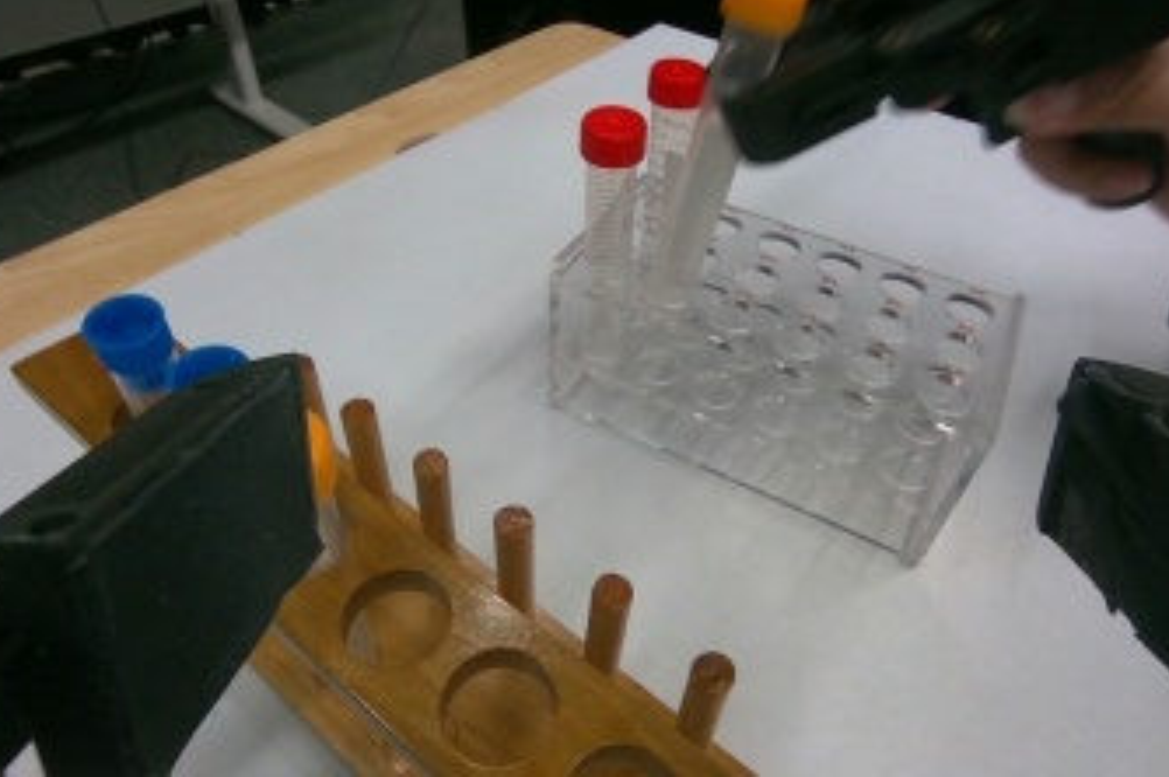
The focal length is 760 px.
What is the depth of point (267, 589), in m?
0.078
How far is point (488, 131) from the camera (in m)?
0.488
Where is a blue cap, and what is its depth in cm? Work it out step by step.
Location: (124, 330)
Opposite edges: (114, 297), (139, 374)
Size in the image = sqrt((139 - 114)**2 + (374 - 297)**2) = 81 px
True size ~ 1.8 cm
Depth = focal length * true size / size in the image = 760 * 1.8 / 81 = 16.9 cm
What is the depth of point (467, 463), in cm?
29.6
